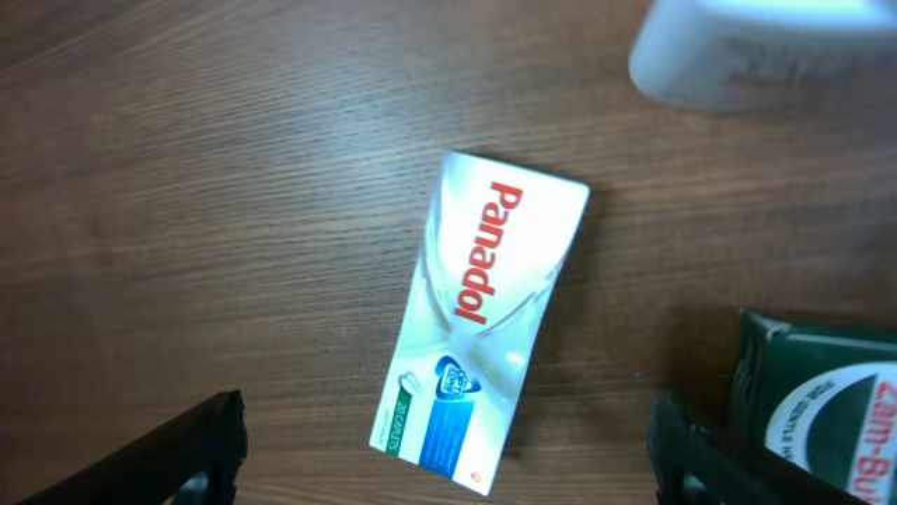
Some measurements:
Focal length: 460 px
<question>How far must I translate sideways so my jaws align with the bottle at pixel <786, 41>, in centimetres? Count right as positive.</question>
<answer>10.6</answer>
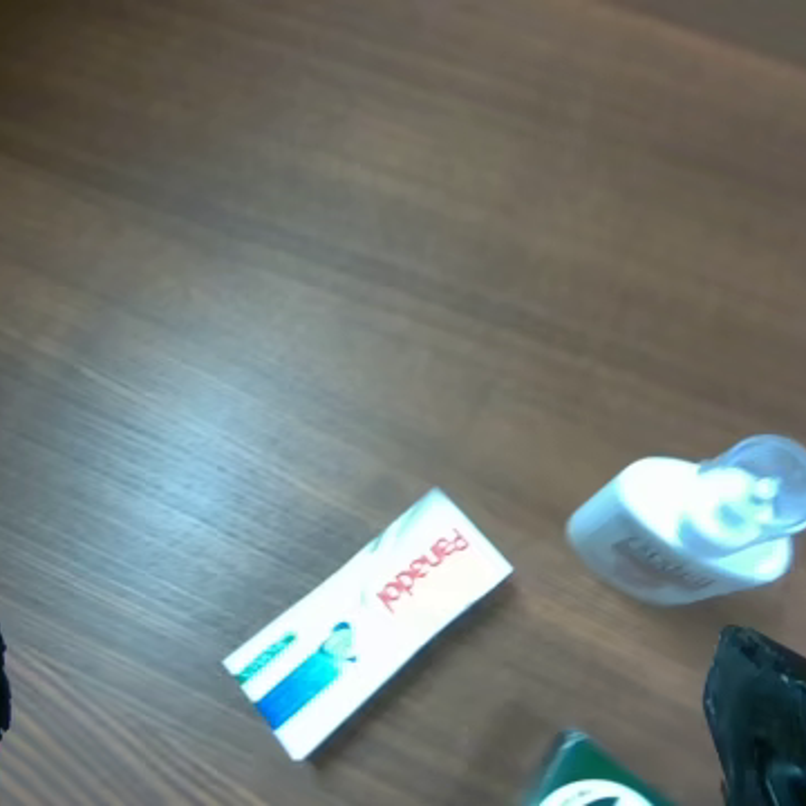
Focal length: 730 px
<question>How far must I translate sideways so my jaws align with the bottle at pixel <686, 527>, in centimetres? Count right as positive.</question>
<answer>10.9</answer>
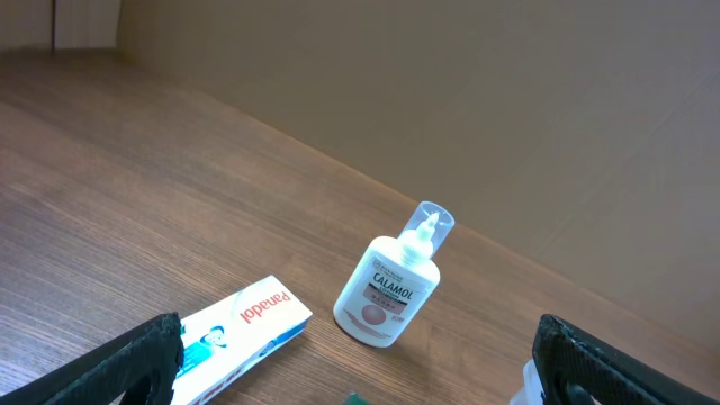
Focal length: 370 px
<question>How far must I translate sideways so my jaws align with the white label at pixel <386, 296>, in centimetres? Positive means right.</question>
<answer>2.1</answer>
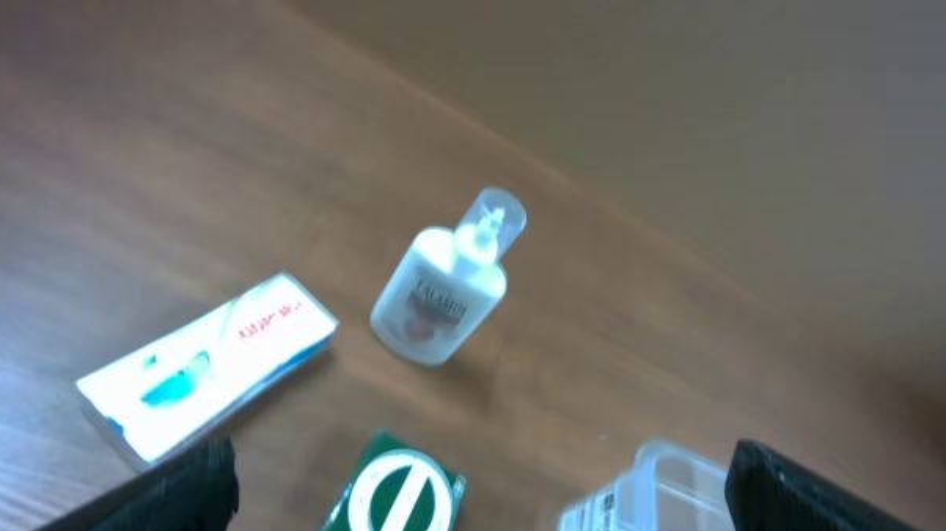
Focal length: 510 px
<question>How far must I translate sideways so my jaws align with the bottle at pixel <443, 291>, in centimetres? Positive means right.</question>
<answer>-2.4</answer>
